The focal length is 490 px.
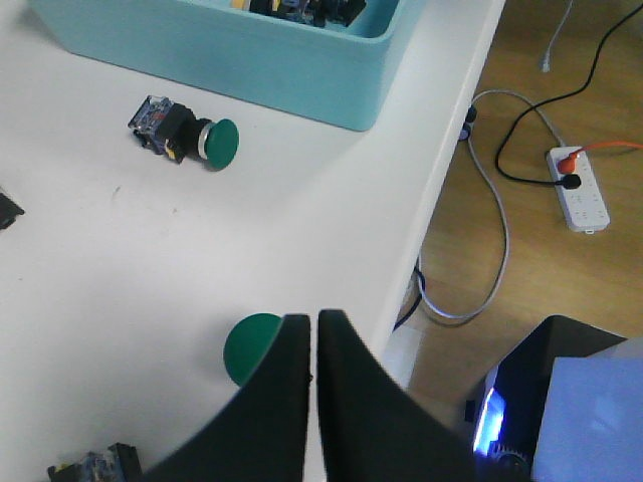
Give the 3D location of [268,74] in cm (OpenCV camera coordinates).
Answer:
(-3.9, -10.6, 36.2)

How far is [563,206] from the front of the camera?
116.3 centimetres

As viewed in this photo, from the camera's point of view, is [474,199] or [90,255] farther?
[474,199]

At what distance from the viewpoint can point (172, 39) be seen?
369 millimetres

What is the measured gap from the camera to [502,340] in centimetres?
105.3

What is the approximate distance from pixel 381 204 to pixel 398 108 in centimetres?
8.9

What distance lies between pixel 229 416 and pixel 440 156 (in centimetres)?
33.1

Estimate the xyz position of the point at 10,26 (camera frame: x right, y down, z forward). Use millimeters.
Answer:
(-300, -186, 478)

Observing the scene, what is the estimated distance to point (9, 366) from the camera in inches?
12.89

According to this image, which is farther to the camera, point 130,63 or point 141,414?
point 130,63

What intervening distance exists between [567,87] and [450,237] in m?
0.545

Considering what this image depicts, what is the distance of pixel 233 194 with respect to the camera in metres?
0.374

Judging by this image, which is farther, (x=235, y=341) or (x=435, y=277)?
(x=435, y=277)

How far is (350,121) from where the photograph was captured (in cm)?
37.9

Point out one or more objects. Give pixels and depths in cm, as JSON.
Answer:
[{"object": "power strip", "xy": [578, 190], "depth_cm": 114.6}]

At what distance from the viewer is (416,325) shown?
1.091 meters

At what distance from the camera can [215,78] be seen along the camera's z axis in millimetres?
397

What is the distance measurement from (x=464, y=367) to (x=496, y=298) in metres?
0.171
